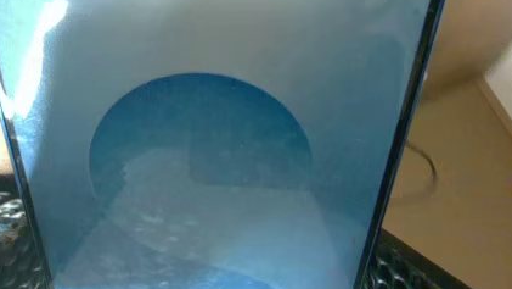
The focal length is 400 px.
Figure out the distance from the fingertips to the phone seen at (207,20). 2.2 in
